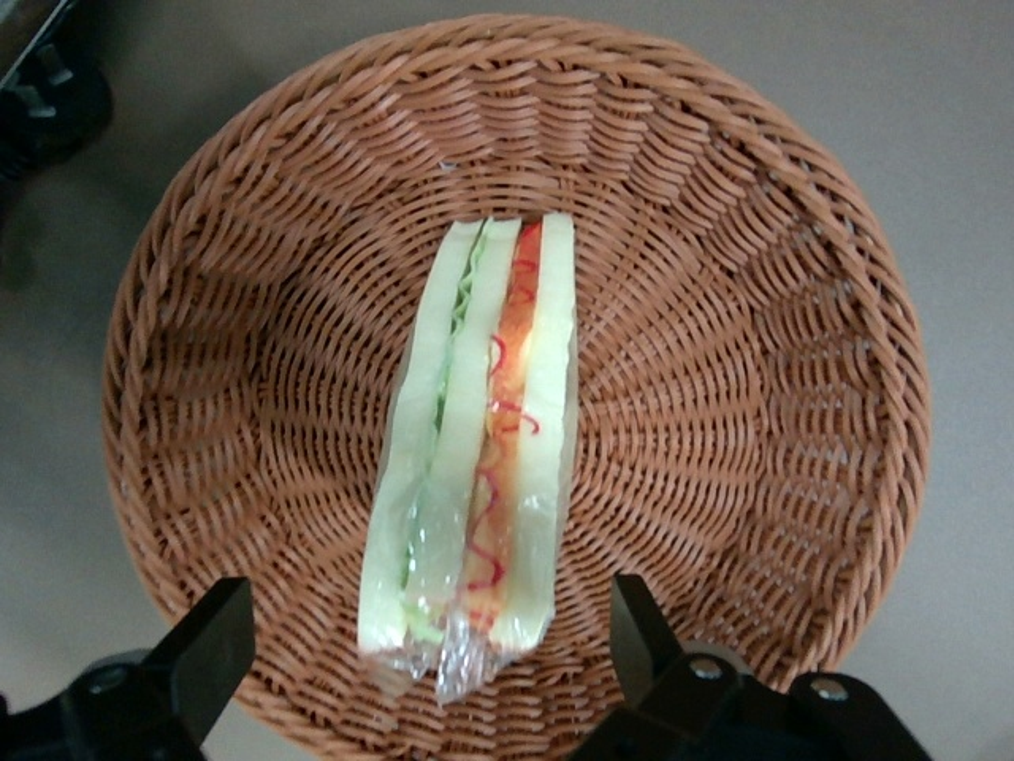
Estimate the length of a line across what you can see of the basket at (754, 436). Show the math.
True span: about 28.6 cm
Edge pixels: (117, 507), (894, 263)
Apparent span = sqrt((894 - 117)^2 + (507 - 263)^2) = 814 px
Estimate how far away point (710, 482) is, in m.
0.258
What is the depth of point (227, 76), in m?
0.245
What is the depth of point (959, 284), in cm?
25.0
